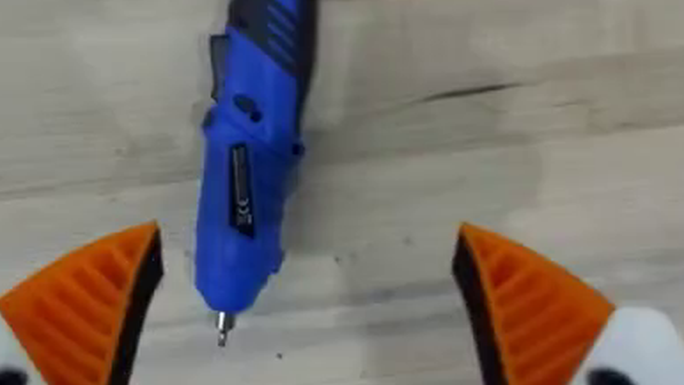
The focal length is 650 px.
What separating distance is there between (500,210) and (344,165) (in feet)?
0.326

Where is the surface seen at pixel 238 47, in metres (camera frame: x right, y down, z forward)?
(-0.054, -0.075, 0.332)

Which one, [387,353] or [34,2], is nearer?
[34,2]

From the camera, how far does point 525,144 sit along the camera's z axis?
0.397m

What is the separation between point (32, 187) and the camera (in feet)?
1.205

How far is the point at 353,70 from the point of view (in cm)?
37.7

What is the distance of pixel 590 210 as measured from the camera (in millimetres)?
410

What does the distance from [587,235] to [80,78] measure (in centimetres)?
31.7

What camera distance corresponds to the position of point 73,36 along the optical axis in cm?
35.5

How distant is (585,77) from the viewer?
1.292 ft

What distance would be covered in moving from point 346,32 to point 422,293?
16.5 centimetres

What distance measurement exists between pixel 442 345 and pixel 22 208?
270 millimetres

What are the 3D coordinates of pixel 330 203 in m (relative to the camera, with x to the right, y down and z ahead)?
(-0.007, 0.006, 0.390)

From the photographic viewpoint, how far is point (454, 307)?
41.2 centimetres

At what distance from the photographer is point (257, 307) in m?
0.397

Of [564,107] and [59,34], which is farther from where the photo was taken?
[564,107]

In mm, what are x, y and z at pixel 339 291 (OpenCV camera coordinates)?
(-2, 61, 401)

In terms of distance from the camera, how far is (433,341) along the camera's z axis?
0.415 metres

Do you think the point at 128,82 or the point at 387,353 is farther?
the point at 387,353

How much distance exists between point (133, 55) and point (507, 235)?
0.247m

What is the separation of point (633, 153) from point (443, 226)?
121mm
